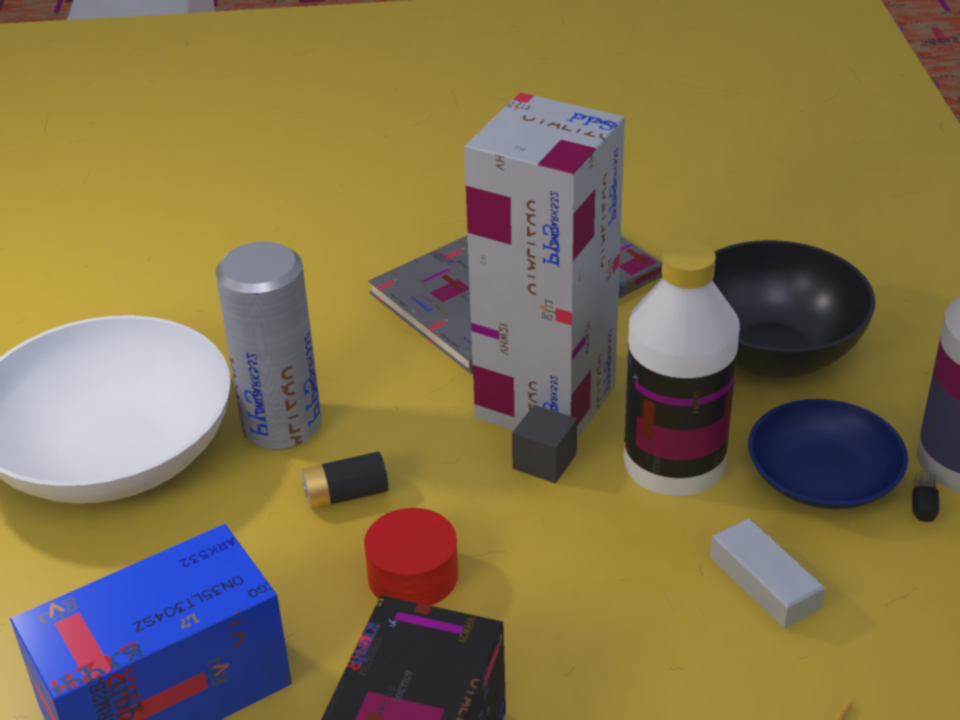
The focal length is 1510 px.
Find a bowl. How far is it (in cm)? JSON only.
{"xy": [792, 305], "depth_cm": 107.6}
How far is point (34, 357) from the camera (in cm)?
101.1
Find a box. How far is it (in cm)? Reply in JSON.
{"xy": [160, 638], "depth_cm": 76.7}
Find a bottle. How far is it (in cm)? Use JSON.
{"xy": [680, 376], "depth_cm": 88.2}
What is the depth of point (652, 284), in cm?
111.8
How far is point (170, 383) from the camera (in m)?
1.021
